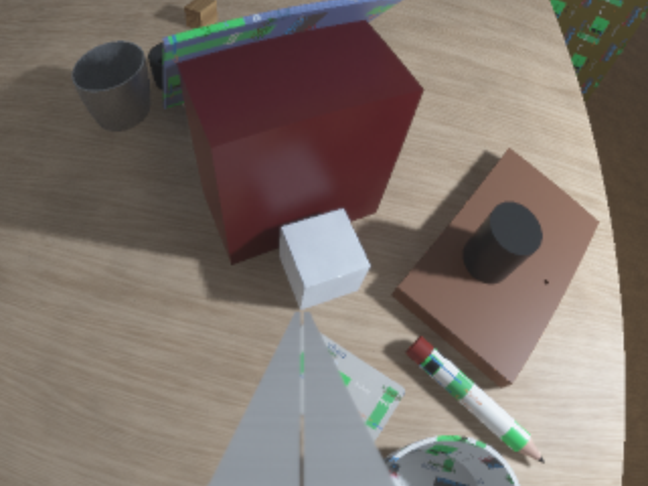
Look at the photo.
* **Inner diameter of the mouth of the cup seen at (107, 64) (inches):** 2.5
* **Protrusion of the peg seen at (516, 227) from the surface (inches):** 2.0
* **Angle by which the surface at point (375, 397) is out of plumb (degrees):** 90
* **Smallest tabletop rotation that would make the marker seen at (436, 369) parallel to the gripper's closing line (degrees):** 44
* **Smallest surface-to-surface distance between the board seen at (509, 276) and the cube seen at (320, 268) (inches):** 1.0
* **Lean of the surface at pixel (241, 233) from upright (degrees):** 0
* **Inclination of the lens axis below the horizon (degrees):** 63
